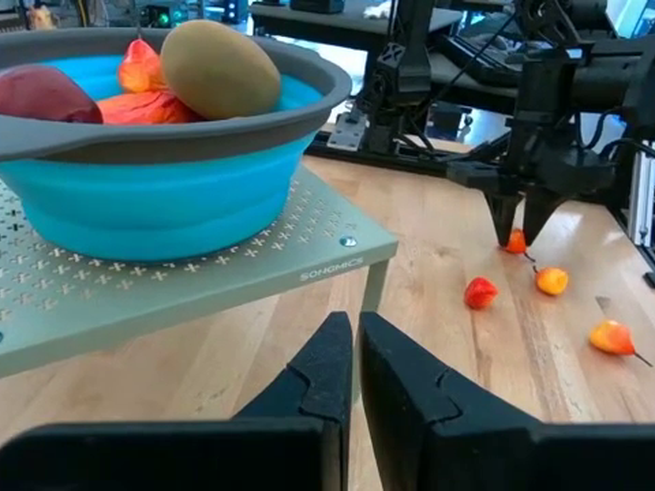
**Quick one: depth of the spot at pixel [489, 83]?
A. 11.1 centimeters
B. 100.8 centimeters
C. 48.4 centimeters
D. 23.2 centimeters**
B

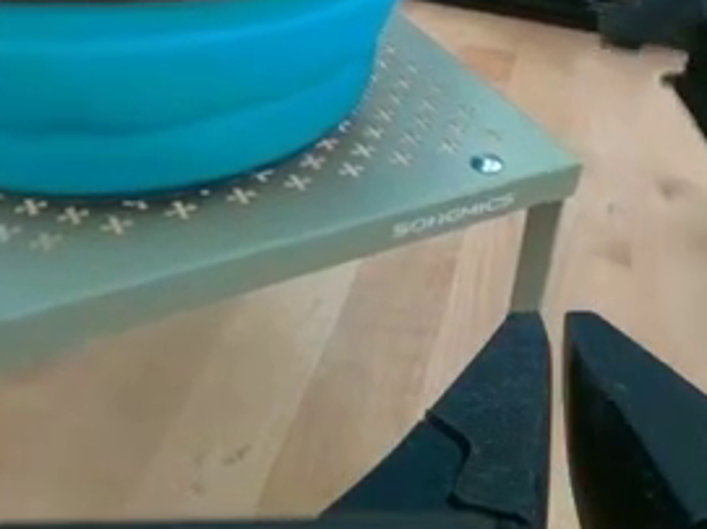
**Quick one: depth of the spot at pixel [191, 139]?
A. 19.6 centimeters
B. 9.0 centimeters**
A

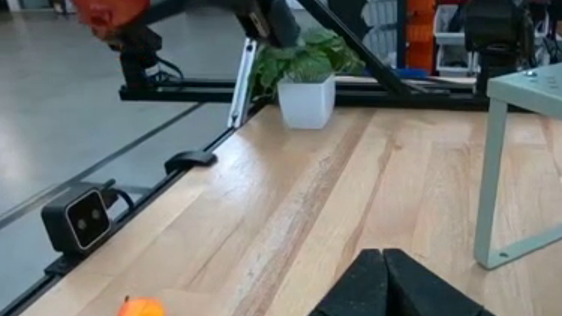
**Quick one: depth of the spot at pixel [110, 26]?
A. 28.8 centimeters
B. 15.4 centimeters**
A

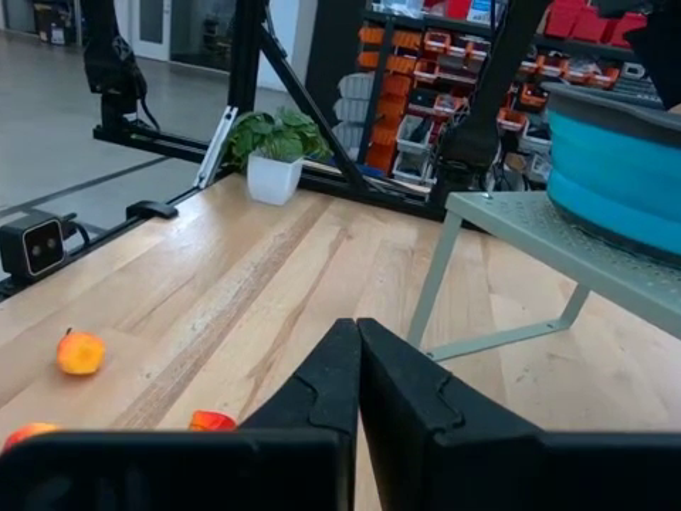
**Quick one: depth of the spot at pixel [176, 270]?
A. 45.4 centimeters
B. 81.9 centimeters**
A

